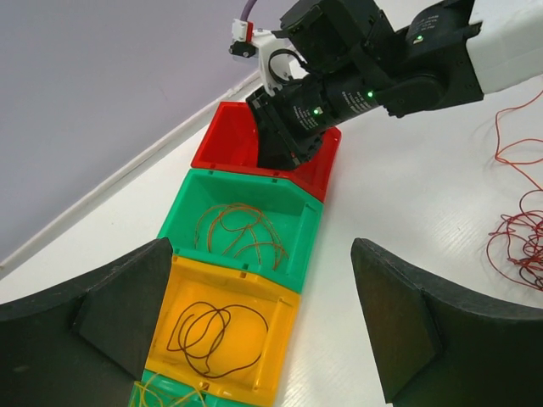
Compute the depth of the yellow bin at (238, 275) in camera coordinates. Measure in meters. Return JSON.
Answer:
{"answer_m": 0.353}
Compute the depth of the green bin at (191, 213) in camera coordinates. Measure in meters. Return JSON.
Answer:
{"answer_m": 0.439}
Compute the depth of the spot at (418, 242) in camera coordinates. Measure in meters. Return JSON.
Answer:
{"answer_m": 0.405}
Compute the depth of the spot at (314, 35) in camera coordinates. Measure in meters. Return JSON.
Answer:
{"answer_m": 0.267}
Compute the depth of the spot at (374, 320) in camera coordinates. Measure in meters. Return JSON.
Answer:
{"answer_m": 0.117}
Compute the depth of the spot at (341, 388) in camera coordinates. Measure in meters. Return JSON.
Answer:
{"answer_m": 0.351}
